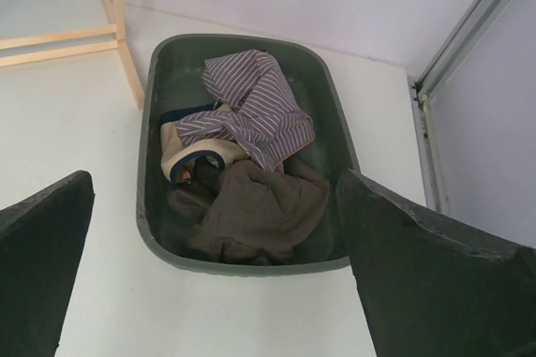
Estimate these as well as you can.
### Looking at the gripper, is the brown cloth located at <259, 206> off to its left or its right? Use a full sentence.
Compared with the jaws, the brown cloth located at <259, 206> is off to the right.

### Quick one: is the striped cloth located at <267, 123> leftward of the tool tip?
No.

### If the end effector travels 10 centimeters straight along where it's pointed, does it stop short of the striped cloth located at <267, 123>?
Yes.

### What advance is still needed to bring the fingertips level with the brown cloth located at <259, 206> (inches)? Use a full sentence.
In the gripper's forward direction, the gap from the tips to the brown cloth located at <259, 206> measures 4.9 inches.

